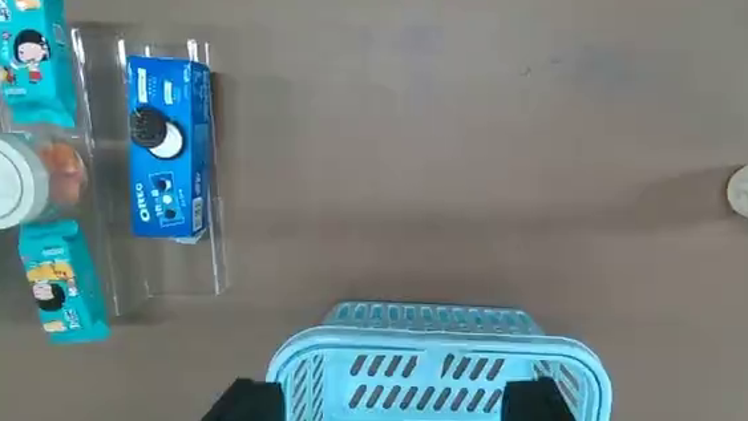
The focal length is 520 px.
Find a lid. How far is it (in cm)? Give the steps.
Position in the image: (24, 181)
Endpoints: (24, 140), (24, 222)
Span in pixels = 222 − 140 = 82 px
Actual span ≈ 6.8 cm
Distance = focal length × actual span ÷ span in pixels = 520 × 6.8 ÷ 82 = 43.1 cm
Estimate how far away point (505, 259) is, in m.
0.628
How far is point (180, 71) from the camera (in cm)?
48.6
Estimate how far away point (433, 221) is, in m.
0.614
